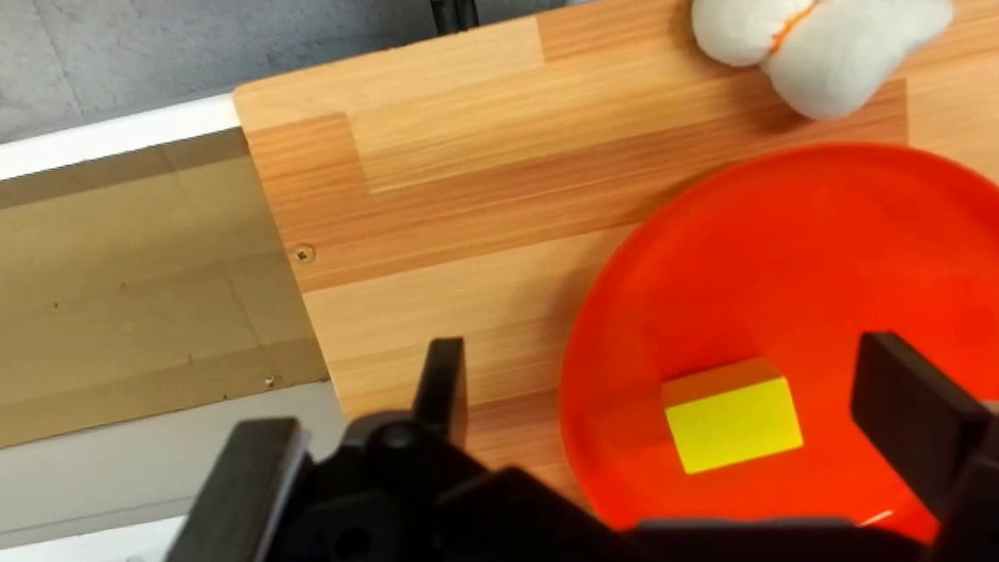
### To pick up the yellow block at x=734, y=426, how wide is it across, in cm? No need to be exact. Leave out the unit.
4

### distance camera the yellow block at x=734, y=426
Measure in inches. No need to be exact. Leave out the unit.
10

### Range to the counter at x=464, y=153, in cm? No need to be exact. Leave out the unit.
25

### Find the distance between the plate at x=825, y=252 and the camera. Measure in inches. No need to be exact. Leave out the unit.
10

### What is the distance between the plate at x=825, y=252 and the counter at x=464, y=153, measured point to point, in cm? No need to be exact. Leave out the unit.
14

